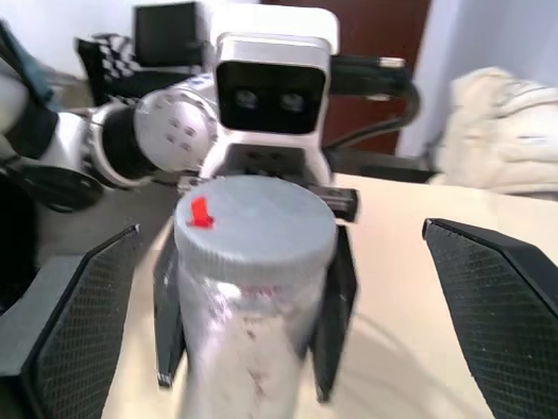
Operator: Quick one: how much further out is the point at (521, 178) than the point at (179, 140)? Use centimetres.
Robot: 64.5 cm
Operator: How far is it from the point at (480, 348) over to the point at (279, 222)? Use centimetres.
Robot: 5.3 cm
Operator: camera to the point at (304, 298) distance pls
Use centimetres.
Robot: 11.0 cm
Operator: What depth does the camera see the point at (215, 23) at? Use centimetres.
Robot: 14.9 cm
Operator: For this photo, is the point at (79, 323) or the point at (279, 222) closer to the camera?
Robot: the point at (79, 323)
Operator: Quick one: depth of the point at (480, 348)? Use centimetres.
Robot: 8.3 cm
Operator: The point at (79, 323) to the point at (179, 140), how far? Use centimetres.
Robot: 21.3 cm
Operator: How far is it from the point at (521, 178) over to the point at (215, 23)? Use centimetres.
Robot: 93.3 cm
